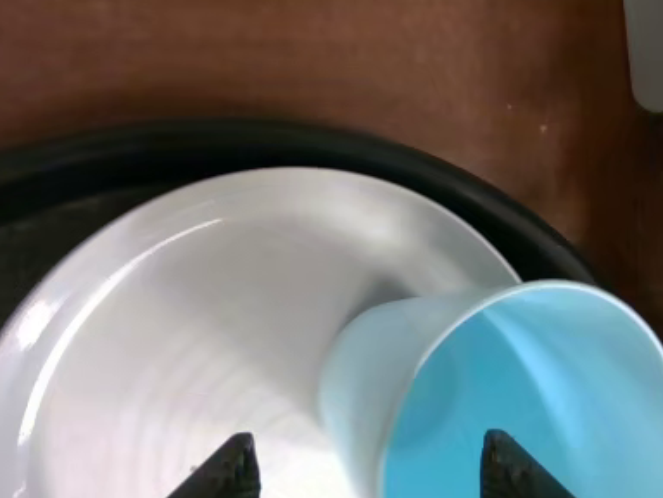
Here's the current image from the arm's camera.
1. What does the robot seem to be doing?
It seems to be picking up or placing a light blue cup at the edge of a plate.
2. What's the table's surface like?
It's a dark reddish brown with a wood-like look and a couple of tiny pale specks.
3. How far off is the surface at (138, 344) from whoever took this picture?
176 millimetres
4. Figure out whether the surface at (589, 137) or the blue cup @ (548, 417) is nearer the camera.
The blue cup @ (548, 417)
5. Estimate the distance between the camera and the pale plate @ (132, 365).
176 millimetres
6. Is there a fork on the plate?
No, there's no fork to be seen on the plate.
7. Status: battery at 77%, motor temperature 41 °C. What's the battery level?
The battery is at 77%.
